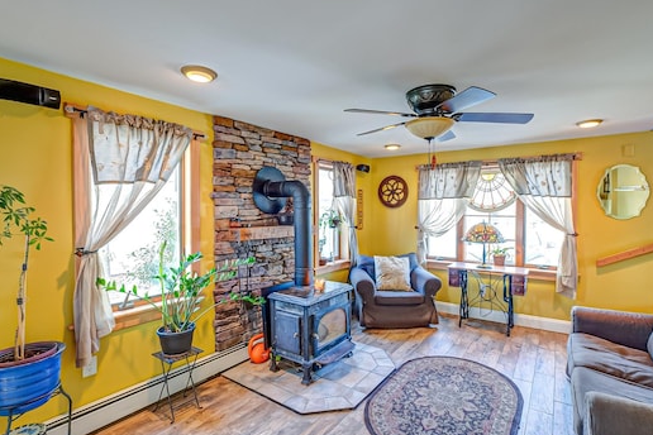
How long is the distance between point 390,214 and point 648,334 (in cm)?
341

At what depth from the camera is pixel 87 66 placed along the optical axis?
211 centimetres

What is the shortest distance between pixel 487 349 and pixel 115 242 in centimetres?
378

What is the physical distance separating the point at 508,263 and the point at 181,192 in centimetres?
418

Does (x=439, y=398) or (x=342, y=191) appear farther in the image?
(x=342, y=191)

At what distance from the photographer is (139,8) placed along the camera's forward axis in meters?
1.47

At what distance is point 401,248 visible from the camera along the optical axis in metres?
5.26

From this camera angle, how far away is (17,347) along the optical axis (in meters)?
1.88

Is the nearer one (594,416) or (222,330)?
(594,416)

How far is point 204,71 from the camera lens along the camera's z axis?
2.10 meters

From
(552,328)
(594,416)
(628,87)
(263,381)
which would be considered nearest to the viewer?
(594,416)

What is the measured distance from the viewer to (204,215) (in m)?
3.08

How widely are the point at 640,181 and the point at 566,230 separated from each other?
0.92m

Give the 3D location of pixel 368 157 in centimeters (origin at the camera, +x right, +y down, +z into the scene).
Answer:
(73, -101, 537)

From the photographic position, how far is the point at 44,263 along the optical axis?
7.18 feet

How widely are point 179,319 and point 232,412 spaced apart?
86cm

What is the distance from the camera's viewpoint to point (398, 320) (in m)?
4.10

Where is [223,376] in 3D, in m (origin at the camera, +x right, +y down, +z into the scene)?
(-0.97, 1.52, 3.12)

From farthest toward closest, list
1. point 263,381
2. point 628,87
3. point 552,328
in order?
point 552,328, point 263,381, point 628,87

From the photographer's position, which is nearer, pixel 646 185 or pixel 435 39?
pixel 435 39

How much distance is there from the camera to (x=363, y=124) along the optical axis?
11.0 feet

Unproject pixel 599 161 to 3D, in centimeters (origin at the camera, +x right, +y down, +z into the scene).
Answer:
(329, -68, 370)

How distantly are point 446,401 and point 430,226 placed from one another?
8.93ft
